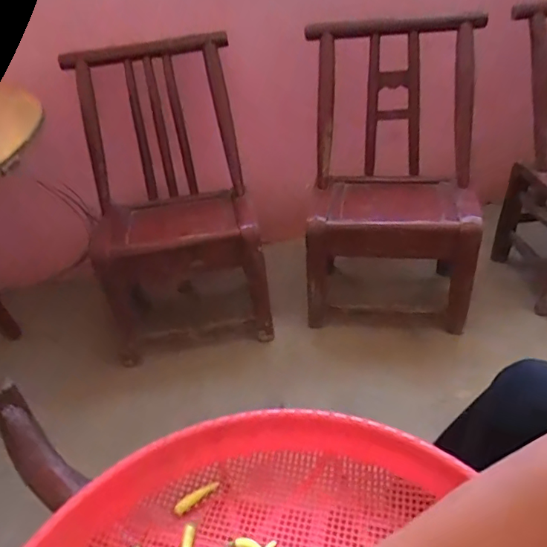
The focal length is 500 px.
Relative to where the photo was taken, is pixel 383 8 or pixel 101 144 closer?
pixel 383 8

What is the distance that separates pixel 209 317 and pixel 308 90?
0.652 m

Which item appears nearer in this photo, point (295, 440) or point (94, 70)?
point (295, 440)

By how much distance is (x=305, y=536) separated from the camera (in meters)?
0.459

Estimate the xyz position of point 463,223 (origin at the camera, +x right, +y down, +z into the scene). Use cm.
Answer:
(39.5, -10.4, 103.9)

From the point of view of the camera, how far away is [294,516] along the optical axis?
1.548ft

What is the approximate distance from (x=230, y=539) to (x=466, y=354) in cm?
77.6

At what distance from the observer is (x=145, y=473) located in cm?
48.3

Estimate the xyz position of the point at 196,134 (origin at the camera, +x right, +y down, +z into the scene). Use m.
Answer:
(-0.189, -0.341, 1.231)

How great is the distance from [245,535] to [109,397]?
0.677m

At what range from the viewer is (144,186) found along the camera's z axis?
128.0 centimetres

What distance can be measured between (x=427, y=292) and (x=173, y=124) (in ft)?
2.580

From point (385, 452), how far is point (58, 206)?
98.6cm

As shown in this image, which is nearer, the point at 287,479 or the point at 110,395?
the point at 287,479

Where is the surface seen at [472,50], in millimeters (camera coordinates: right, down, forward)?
(458, -513, 1151)

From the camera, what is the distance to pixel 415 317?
1173 mm

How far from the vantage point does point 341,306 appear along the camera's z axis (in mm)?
1183

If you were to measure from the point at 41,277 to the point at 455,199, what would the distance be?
1070 millimetres

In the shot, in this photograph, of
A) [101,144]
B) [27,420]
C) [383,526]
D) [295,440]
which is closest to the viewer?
[383,526]

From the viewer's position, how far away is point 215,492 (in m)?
0.498

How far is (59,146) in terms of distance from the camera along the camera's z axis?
113.3 centimetres

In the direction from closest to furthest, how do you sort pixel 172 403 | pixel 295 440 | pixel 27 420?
pixel 295 440 < pixel 27 420 < pixel 172 403

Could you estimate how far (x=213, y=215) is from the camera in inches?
45.97
